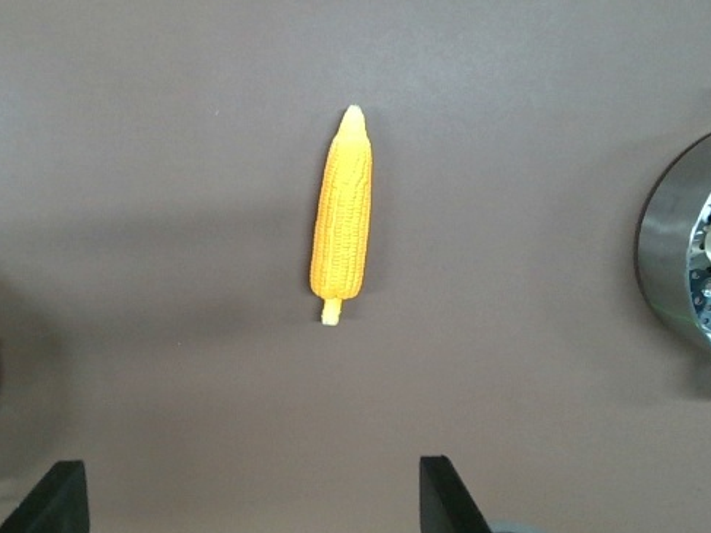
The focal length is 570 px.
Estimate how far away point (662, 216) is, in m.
0.517
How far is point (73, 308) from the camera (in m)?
0.590
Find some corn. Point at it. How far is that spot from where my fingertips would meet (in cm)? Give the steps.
Where the fingertips would meet: at (255, 465), depth ≈ 16.4 cm
Corn: at (342, 224), depth ≈ 52.2 cm
Forward = object depth - fingertip depth = 52.2 - 16.4 = 35.8 cm
Right of the fingertips ≈ 5.6 cm
Down from the fingertips ≈ -9.2 cm
Straight-line distance = √(forward² + right² + down²) = √(35.8² + 5.6² + (-9.2)²) = 37.4 cm
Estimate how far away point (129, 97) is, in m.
0.542
